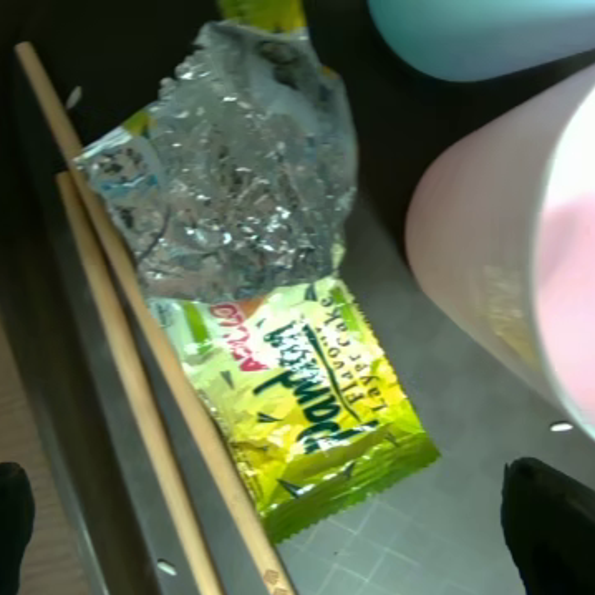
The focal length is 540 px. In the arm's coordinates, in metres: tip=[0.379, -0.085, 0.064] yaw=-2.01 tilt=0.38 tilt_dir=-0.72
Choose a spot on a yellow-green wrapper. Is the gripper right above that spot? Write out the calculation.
Yellow-green wrapper: pixel (287, 367)
Spot straight below the gripper: (241, 398)
Offset right in the image ≈ 0.014 m
Offset up in the image ≈ 0.009 m
Image right, in the arm's axes = (cos(yaw), sin(yaw)) = (cos(-2.01), sin(-2.01)) = (-0.425, -0.905)
Image up, in the arm's axes = (-sin(yaw), cos(yaw)) = (0.905, -0.425)
Move = offset right * image right + offset up * image up = 0.014 * (-0.425, -0.905) + 0.009 * (0.905, -0.425) = (0.002, -0.016) m
New position = tip + move = (0.379, -0.085) + (0.002, -0.016) = (0.381, -0.101) m
Distance to move = sqrt(0.002^2 + (-0.016)^2) = 0.016 m
Lined up (within 0.02 m)? 0.016 < 0.02, so yes
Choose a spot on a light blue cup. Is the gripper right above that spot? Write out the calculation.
Light blue cup: pixel (468, 40)
Spot straight below the gripper: (241, 398)
Offset right in the image ≈ 0.050 m
Offset up in the image ≈ 0.090 m
Image right, in the arm's axes = (cos(yaw), sin(yaw)) = (cos(-2.01), sin(-2.01)) = (-0.425, -0.905)
Image up, in the arm's axes = (-sin(yaw), cos(yaw)) = (0.905, -0.425)
Move = offset right * image right + offset up * image up = 0.050 * (-0.425, -0.905) + 0.090 * (0.905, -0.425) = (0.060, -0.084) m
New position = tip + move = (0.379, -0.085) + (0.060, -0.084) = (0.439, -0.169) m
Distance to move = sqrt(0.060^2 + (-0.084)^2) = 0.103 m
Lined up (within 0.02 m)? 0.103 >= 0.02, so no
